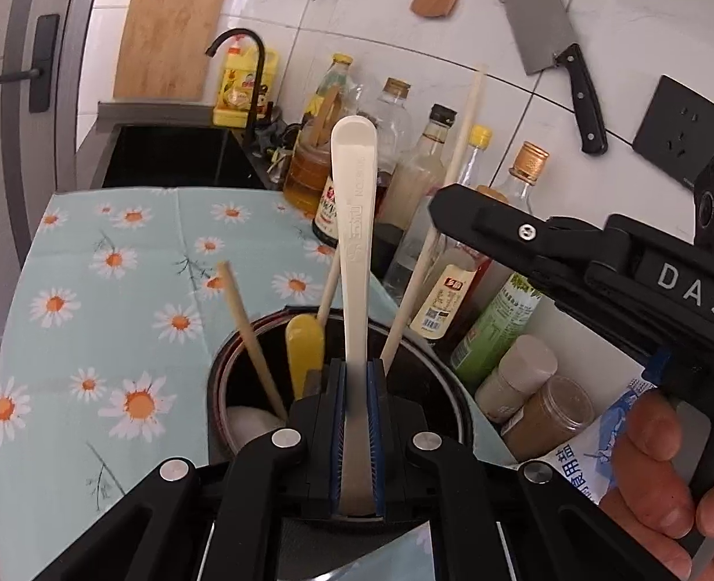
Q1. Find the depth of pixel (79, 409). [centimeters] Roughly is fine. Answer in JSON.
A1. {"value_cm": 22}

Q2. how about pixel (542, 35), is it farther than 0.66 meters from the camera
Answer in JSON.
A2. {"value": false}

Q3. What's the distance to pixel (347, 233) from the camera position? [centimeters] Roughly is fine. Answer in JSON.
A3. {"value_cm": 11}

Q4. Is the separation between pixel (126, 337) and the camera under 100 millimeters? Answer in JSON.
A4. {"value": false}

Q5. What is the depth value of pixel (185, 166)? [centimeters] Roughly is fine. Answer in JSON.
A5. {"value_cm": 87}

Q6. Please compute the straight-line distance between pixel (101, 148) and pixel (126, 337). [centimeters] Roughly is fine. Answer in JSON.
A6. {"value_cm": 55}

